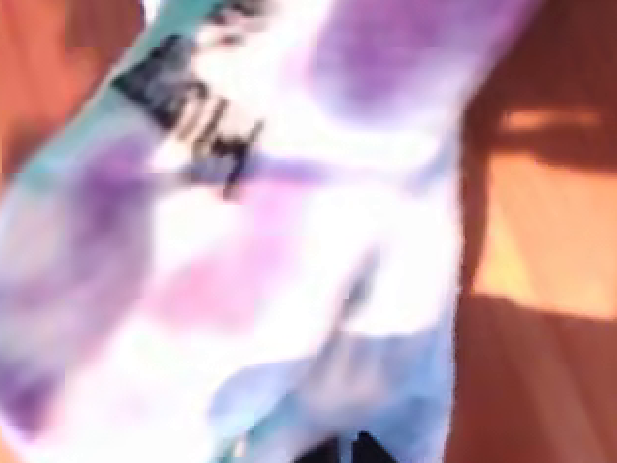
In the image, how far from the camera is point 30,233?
0.123m

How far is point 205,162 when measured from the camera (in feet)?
0.372

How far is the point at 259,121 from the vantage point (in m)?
0.111

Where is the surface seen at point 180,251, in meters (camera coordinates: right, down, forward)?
(-0.016, 0.003, 0.113)

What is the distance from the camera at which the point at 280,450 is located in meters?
0.118

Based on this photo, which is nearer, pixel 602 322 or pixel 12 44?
pixel 602 322

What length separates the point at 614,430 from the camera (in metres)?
0.128

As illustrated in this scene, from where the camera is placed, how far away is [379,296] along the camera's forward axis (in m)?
0.122

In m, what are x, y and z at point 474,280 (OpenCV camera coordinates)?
(0.026, 0.008, 0.140)

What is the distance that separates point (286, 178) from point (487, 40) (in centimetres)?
2.9

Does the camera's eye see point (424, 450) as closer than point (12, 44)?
Yes

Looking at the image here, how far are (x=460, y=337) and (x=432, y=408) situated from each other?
1.6 cm

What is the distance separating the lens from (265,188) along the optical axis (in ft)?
0.363

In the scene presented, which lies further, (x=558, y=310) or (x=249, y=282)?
(x=558, y=310)

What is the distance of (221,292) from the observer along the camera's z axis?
11.2cm

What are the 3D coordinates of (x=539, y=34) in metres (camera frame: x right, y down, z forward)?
(0.035, -0.030, 0.138)

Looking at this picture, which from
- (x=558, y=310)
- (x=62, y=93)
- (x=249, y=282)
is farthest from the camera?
(x=62, y=93)

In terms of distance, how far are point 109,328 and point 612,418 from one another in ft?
0.236

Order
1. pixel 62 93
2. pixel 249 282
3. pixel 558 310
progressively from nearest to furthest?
1. pixel 249 282
2. pixel 558 310
3. pixel 62 93

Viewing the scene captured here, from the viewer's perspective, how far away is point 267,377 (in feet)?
0.376

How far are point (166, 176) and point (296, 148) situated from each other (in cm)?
1.8
